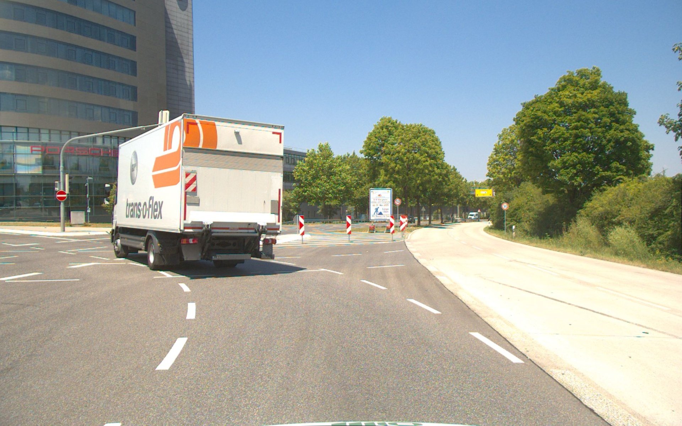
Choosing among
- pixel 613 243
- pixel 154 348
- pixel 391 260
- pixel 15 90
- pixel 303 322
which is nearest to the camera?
pixel 154 348

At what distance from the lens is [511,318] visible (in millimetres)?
8533

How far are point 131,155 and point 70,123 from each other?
6432 centimetres

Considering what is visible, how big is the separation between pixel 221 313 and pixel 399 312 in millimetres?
2701

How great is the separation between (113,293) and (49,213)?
194 ft

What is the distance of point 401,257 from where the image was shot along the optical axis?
68.5ft

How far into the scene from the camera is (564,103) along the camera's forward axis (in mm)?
39298

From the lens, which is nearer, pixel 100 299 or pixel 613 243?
pixel 100 299

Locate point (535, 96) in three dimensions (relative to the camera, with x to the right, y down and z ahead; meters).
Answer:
(13.53, -7.73, 41.17)

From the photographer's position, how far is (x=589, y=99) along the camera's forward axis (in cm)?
3878

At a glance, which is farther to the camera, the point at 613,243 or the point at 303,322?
the point at 613,243

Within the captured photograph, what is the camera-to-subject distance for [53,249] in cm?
2367

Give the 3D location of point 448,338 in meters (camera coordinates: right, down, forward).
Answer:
(1.26, 1.51, 7.06)

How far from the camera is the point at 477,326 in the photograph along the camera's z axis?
7899 mm

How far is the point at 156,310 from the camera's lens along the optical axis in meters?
8.98

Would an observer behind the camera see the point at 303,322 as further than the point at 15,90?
No

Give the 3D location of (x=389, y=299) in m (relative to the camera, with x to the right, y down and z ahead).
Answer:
(0.76, 1.53, 10.21)

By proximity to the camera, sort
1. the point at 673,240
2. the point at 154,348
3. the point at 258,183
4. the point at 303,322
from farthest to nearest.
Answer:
the point at 673,240, the point at 258,183, the point at 303,322, the point at 154,348

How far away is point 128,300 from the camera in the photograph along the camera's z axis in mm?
10053

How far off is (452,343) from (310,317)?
2439 mm

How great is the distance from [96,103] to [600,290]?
78154 millimetres

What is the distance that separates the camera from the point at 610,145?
37309 mm

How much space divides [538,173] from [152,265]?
32.5 metres
